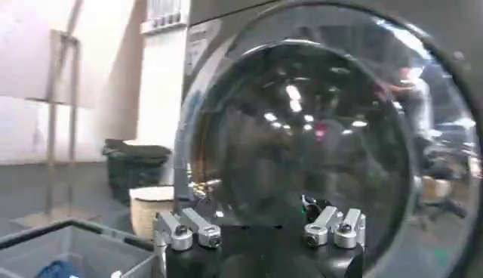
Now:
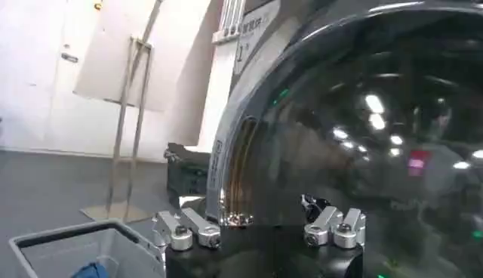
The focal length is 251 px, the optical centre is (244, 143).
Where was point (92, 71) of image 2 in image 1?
[9, 67]
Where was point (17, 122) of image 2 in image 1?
out of view
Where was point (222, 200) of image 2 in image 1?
[190, 175]
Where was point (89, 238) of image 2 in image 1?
[47, 238]
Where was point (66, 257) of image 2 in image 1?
[25, 260]
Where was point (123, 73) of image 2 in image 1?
[48, 69]
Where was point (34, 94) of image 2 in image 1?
out of view
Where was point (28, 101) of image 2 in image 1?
out of view
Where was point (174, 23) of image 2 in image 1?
[101, 15]
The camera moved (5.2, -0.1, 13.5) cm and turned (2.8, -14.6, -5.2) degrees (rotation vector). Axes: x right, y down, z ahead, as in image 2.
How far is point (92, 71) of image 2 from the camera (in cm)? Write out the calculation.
Match in image 1: (9, 67)
Lens distortion: small
Without the rotation = (9, 67) rotated by (-2.8, 14.6, 5.2) degrees = (115, 77)
Disparity in x = 115 - 92 = 23 px
Pixels from centre = 115 - 244 = -129 px
Depth = (focal length * move right - pixels from centre * move ahead) / disparity = (251 * 5.2 - (-129) * 13.5) / 23 = (1305.2 - (-1741.5)) / 23 = 3046.7 / 23 = 132.5 cm
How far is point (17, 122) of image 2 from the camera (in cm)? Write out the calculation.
Match in image 1: out of view, so can't triangulate
Depth by eye ≈ 247.1 cm
